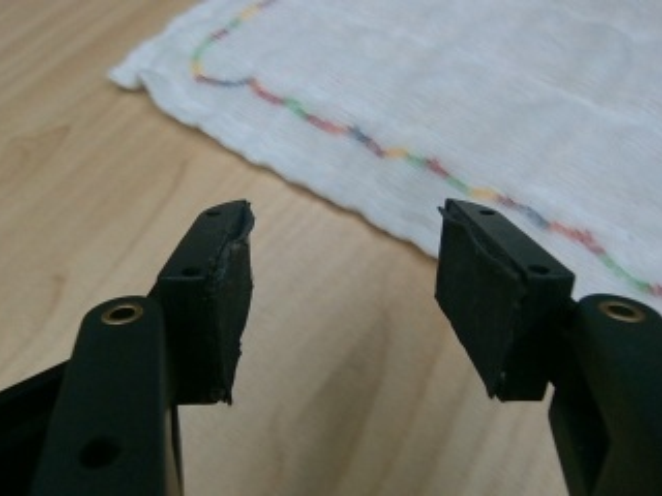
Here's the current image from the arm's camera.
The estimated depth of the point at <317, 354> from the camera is 14.3 cm.
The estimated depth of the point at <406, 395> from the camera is 13.5 cm.
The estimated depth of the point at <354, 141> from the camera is 18.2 cm.
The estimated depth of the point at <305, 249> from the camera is 16.1 cm.
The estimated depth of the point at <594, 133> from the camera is 17.5 cm.
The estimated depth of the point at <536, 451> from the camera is 12.6 cm.
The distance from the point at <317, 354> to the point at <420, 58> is 14.0 cm.
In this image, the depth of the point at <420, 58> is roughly 20.2 cm.
